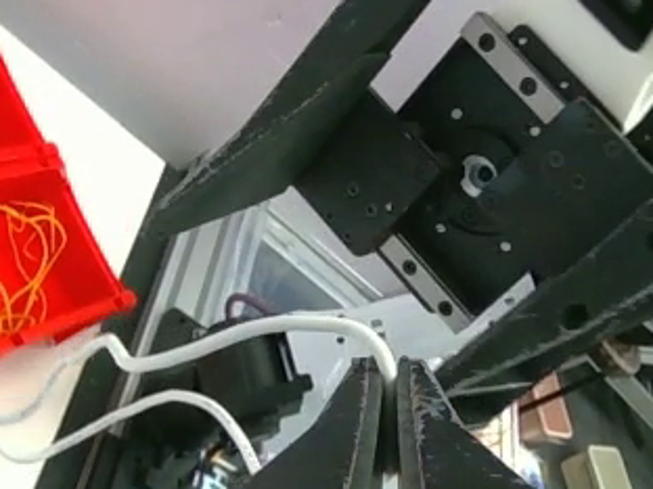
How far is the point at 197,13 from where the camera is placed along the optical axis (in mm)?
771

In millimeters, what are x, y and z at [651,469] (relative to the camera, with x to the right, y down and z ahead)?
(1536, 1061, 3711)

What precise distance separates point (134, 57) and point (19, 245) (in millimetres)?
256

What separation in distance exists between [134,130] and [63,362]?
12.51 inches

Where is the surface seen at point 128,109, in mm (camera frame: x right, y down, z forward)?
(-198, -136, 856)

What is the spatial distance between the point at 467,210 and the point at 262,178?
72 millimetres

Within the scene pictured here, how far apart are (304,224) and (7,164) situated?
0.413 meters

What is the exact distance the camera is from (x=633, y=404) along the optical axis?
348.1 cm

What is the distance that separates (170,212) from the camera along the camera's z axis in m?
0.246

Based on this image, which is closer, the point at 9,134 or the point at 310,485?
the point at 310,485

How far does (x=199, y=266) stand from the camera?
31.39 inches

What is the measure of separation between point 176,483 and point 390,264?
1.298 feet

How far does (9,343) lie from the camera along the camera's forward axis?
0.519m

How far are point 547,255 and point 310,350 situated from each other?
35.3 centimetres

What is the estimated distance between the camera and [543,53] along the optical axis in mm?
262

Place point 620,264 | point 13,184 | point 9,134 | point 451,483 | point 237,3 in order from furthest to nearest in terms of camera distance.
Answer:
point 237,3 > point 9,134 > point 13,184 > point 620,264 > point 451,483

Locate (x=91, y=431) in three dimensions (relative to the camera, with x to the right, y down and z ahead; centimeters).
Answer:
(-17.1, 13.7, 61.0)

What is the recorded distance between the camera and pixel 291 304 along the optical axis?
2.876 ft

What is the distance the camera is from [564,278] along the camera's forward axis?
0.239m

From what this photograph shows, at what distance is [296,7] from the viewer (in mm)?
755

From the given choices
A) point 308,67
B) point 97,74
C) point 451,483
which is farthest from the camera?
point 97,74

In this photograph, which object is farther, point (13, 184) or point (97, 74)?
point (97, 74)

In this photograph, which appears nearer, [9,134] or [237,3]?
[9,134]
